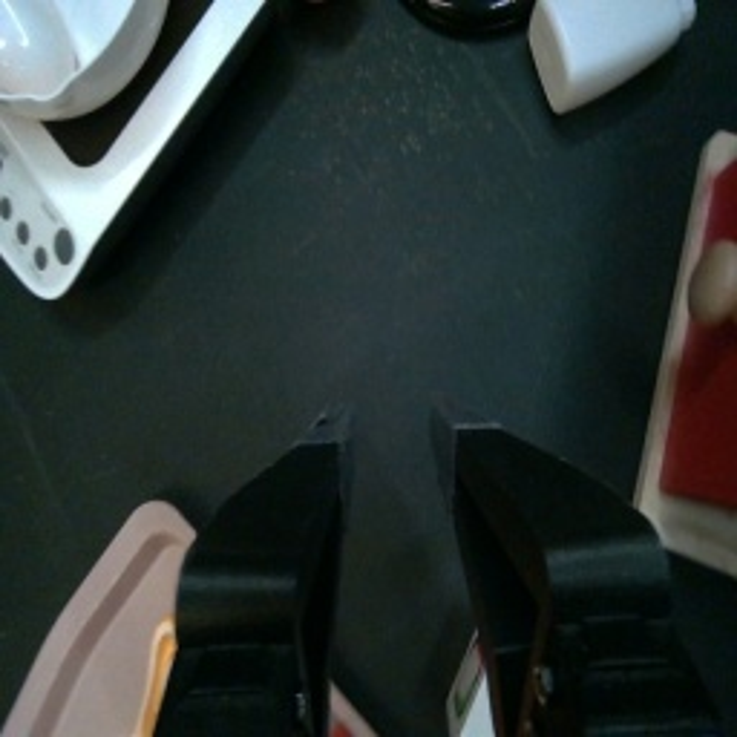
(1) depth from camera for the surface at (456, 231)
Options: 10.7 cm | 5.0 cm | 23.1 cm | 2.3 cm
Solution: 23.1 cm
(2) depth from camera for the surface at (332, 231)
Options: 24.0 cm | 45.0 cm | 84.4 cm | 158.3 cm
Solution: 24.0 cm
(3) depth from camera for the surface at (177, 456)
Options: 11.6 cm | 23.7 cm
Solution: 23.7 cm
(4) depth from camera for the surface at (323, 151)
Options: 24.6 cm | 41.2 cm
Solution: 24.6 cm
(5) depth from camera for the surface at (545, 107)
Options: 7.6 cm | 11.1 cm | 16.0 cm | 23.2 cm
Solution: 23.2 cm
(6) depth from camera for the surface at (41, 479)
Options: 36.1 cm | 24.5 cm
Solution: 24.5 cm
